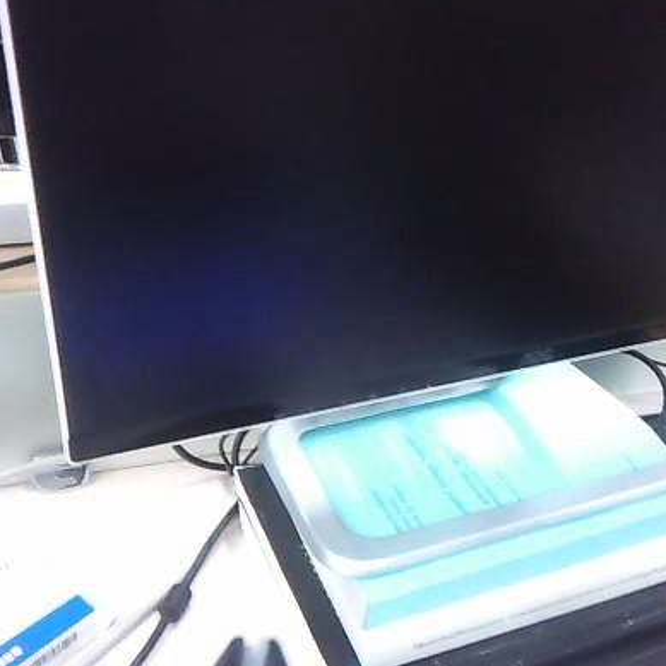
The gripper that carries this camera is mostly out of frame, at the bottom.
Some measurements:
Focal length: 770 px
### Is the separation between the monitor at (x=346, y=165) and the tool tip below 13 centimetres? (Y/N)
N

